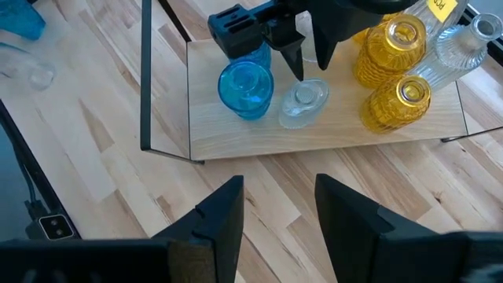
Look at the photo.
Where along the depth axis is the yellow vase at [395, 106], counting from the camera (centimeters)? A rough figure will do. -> The yellow vase at [395, 106] sits about 29 cm away.
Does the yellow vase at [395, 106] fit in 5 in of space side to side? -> yep
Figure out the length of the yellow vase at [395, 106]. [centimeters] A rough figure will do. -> I'd say 10 cm.
